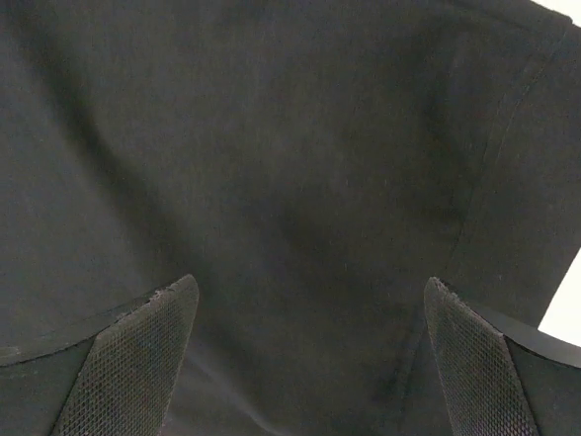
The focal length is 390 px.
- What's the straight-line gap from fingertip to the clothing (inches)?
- ~2.8 inches
